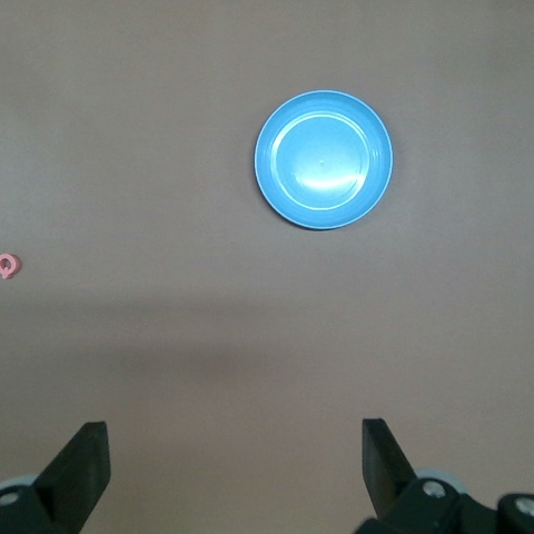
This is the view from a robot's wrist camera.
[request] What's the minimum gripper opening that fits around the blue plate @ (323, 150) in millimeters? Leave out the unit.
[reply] 196
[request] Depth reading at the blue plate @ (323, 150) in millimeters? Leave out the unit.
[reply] 633
